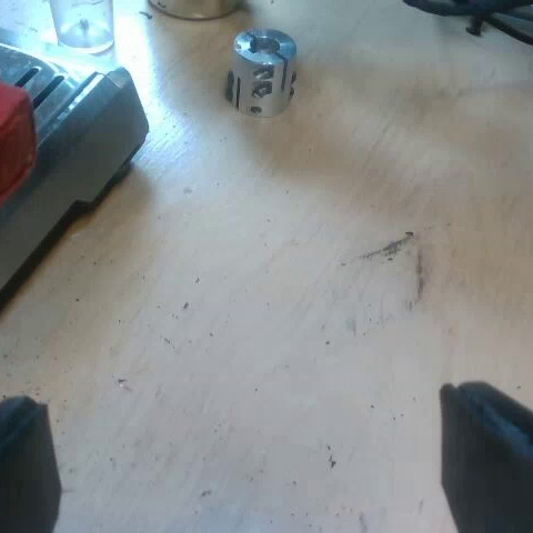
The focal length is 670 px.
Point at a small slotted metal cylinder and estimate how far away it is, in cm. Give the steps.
Position in the image: (261, 78)
Endpoints: (256, 116), (269, 29)
Span in the image = √((269 − 256)² + (116 − 29)²) = 88 px
True span ≈ 5.5 cm
Distance = focal length × true span ÷ span in the image = 670 × 5.5 ÷ 88 = 41.9 cm
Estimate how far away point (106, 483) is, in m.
0.28
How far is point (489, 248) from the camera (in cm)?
37.8
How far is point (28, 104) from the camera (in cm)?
12.9
